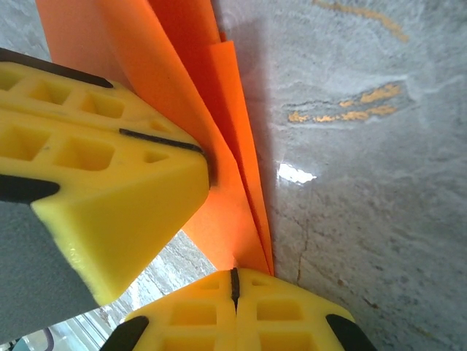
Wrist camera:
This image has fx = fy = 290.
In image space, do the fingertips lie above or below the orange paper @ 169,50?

Below

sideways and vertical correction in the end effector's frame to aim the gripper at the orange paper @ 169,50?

Left: 1.7 centimeters; up: 7.0 centimeters

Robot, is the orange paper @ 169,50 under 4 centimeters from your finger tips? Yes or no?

No

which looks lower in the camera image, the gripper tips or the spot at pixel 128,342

The spot at pixel 128,342

